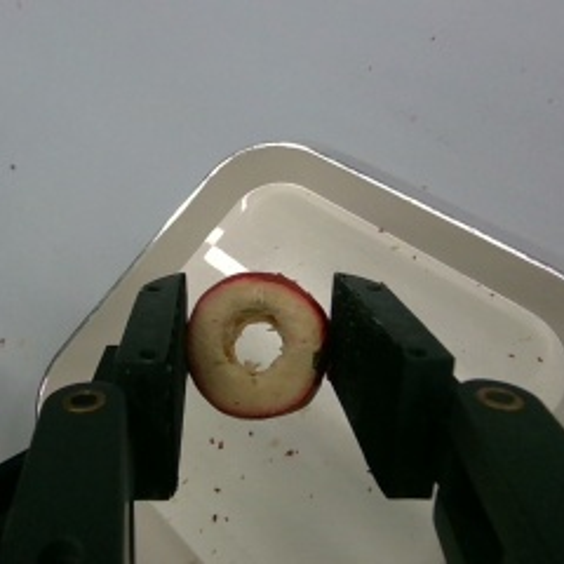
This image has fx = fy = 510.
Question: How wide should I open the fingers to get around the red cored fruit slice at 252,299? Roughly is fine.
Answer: 0.02 meters.

